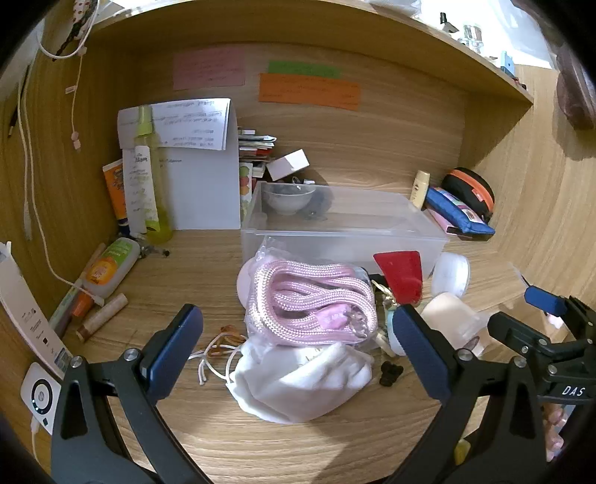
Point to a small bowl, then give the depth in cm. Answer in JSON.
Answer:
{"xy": [289, 199], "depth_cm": 38.8}

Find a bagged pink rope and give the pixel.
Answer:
(313, 302)

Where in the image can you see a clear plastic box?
(343,231)

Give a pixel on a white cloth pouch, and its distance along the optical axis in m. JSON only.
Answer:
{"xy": [302, 380], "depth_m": 0.120}

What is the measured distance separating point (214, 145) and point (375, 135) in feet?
1.16

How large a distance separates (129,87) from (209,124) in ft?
0.87

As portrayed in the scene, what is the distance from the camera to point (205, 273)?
11.03 inches

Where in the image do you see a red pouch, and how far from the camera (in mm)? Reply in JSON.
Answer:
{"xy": [400, 274], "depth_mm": 215}

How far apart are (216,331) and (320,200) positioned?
0.885ft

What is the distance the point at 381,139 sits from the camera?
1.495 ft

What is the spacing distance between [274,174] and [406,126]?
1.084 ft

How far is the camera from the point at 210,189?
341 millimetres

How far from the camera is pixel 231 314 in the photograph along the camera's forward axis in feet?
0.75

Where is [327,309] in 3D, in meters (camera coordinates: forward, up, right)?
(0.188, -0.058, 0.025)

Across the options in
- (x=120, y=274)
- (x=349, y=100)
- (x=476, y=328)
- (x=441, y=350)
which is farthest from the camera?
(x=349, y=100)

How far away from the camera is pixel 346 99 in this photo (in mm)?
402

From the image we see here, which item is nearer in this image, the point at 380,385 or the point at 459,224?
the point at 380,385

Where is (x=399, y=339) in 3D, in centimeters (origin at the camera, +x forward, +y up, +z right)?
(9.7, -4.9, 5.0)

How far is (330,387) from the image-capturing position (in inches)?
5.06

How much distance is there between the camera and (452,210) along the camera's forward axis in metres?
0.41

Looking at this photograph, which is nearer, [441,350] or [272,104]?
[441,350]

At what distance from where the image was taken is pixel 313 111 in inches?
16.21
